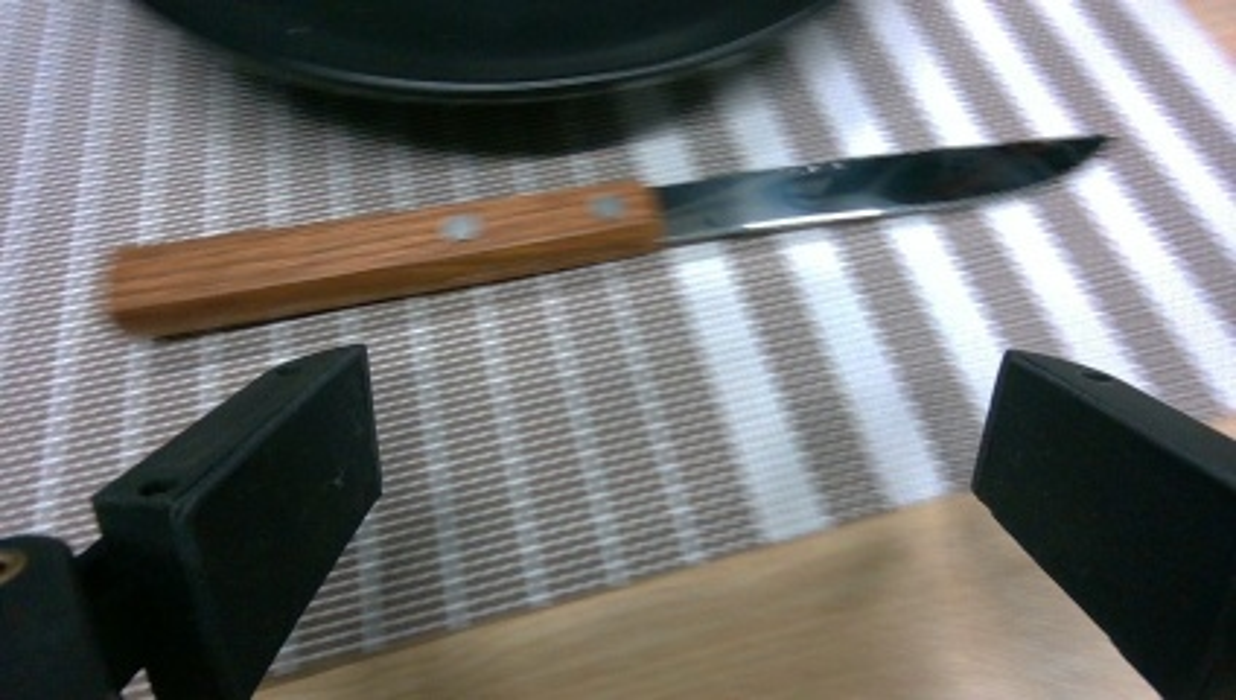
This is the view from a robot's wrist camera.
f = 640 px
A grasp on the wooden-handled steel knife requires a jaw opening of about 14 millimetres.
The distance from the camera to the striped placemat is 113 millimetres.
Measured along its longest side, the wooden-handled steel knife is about 191 millimetres.
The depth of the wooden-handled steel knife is 110 millimetres.
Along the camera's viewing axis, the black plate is 131 millimetres out.
